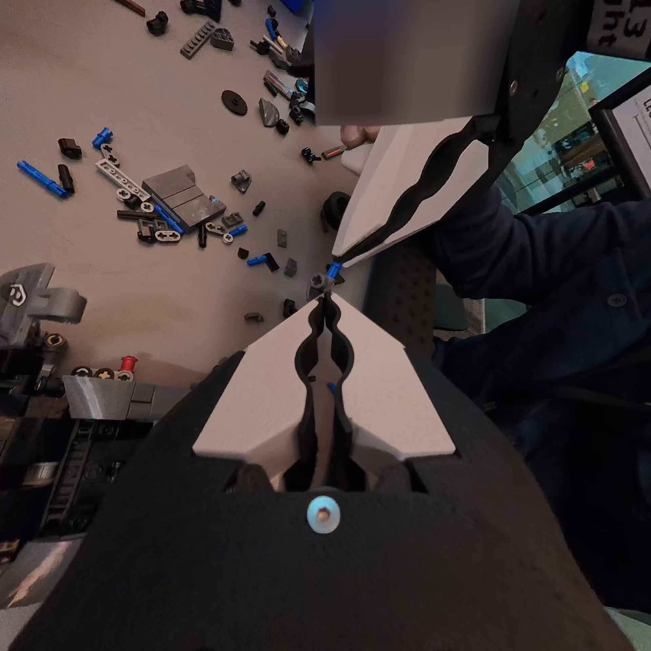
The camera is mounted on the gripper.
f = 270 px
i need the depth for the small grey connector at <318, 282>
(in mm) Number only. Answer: 143
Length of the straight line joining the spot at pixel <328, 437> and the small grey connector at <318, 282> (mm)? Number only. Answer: 139
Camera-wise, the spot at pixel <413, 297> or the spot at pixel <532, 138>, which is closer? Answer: spot at pixel <413, 297>
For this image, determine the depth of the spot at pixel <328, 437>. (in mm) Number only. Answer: 222
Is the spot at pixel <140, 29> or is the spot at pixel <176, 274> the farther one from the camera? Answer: spot at pixel <140, 29>
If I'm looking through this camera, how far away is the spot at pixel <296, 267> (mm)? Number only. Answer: 245
